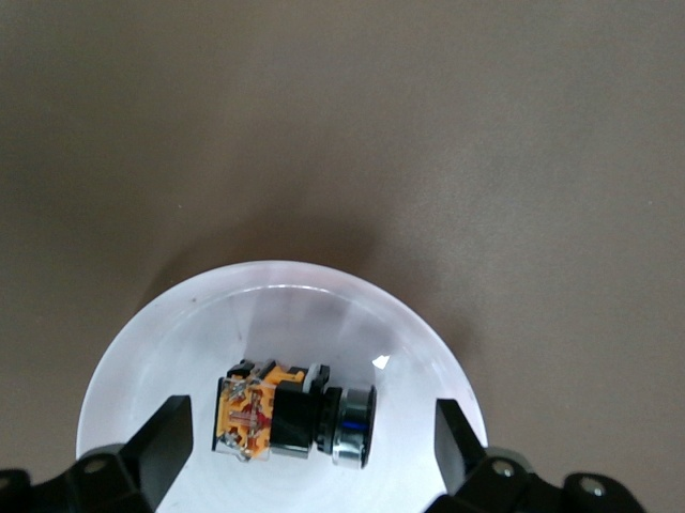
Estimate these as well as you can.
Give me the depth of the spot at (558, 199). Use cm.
18.8 cm

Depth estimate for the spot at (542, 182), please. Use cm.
18.8 cm

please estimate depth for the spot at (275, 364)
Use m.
0.194 m

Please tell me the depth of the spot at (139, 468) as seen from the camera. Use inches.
4.4 in

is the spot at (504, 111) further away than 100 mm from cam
yes

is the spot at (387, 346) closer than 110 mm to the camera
no

